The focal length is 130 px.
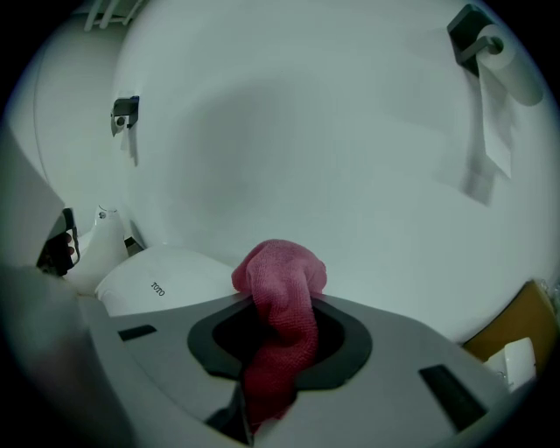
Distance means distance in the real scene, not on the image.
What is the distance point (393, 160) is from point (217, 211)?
0.36 meters

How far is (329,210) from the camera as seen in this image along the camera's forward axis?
0.21 m

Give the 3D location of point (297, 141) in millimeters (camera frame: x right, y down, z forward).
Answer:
(25, -132, 183)

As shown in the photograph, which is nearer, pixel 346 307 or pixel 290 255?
pixel 346 307

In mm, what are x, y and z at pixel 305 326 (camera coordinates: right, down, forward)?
(14, 60, 67)

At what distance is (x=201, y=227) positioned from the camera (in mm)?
360

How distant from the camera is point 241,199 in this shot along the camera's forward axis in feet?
0.87

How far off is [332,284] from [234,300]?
25.5cm

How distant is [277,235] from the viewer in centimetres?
27.0

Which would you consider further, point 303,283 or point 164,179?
point 164,179

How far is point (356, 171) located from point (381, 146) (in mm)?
51

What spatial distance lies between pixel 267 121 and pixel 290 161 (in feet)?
0.26

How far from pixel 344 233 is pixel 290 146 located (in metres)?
0.17

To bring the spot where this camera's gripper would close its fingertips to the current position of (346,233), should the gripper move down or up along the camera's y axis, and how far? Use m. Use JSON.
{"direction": "up", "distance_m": 0.041}

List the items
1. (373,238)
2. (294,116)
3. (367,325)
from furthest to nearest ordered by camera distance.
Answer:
(373,238) → (294,116) → (367,325)

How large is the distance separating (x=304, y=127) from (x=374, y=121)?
0.340ft

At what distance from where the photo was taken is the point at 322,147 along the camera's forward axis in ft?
0.57

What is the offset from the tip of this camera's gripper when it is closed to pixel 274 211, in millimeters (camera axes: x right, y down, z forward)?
(-7, -82, 143)

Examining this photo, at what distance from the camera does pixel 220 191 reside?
27.6 centimetres

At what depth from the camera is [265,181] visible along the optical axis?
23.1 cm

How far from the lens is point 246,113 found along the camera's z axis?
0.19 metres

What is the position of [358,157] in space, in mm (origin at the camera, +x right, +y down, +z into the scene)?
(111, -99, 163)

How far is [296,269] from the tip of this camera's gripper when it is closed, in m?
0.03

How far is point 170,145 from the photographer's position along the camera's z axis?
0.908ft

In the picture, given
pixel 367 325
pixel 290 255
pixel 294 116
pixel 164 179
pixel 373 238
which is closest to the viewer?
pixel 367 325

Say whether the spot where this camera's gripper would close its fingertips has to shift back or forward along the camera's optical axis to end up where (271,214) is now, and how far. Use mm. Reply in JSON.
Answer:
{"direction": "forward", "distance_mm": 149}

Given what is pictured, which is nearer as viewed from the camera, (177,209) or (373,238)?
(373,238)
